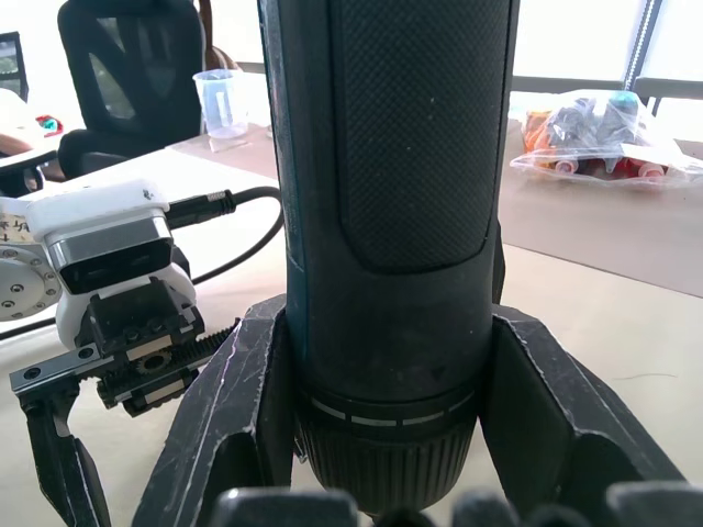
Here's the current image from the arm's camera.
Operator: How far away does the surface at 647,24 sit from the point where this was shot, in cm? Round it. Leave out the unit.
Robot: 74
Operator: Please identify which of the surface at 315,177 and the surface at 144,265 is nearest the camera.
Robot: surface at 315,177
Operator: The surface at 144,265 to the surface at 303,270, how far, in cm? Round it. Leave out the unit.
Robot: 13
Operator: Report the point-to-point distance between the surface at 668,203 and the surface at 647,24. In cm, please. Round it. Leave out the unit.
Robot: 49
